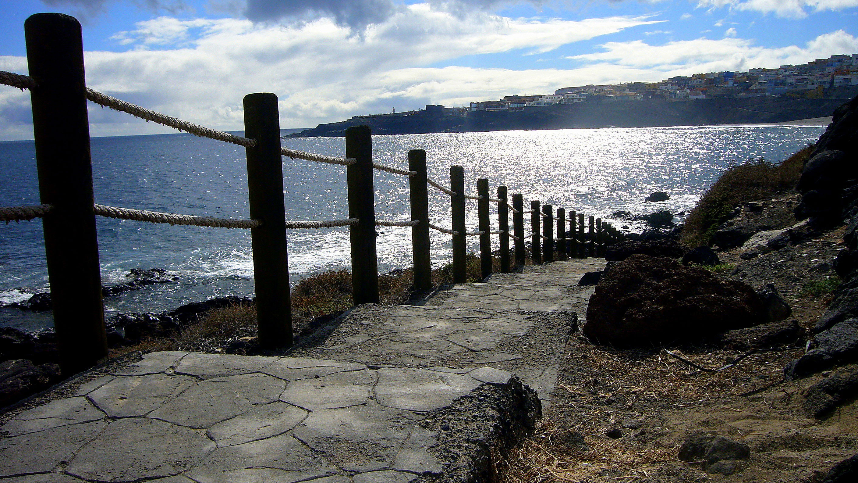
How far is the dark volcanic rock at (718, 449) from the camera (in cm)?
199.4
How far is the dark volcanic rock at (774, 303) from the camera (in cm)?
377.1
